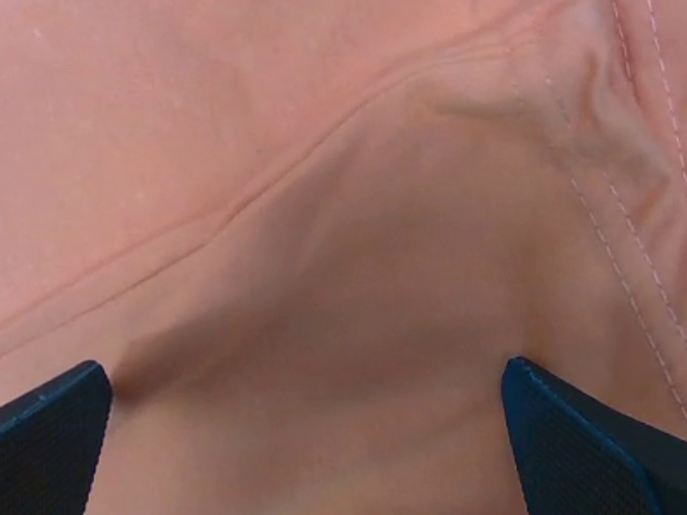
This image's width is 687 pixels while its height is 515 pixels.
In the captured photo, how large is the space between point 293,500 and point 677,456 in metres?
0.09

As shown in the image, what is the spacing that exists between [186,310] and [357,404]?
0.04 m

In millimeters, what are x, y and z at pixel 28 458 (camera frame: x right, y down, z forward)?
(-51, 33, 108)

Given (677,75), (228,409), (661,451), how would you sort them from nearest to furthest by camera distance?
(661,451), (677,75), (228,409)

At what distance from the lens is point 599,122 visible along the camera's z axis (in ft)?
0.41

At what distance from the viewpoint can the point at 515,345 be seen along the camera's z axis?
5.41 inches

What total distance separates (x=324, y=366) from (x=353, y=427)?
1.5 centimetres

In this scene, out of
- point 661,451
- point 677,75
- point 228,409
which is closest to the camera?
point 661,451

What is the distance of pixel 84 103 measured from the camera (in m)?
0.14

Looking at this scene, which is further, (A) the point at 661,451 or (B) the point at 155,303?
(B) the point at 155,303

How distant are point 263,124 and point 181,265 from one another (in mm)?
33

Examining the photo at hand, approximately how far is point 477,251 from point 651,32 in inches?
1.96

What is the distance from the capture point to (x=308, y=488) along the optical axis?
149 millimetres

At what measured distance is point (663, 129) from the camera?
4.99 inches

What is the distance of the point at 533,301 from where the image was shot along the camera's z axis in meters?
0.14

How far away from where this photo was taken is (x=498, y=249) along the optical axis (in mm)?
134

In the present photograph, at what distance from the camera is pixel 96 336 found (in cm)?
14.4

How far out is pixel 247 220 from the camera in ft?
0.44

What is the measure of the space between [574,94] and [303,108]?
1.97 inches

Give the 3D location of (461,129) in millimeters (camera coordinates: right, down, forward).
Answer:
(22, -24, 129)

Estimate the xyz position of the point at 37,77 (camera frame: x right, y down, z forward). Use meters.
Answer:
(-0.062, -0.036, 0.138)

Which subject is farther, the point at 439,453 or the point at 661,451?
the point at 439,453

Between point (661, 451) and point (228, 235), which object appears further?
point (228, 235)
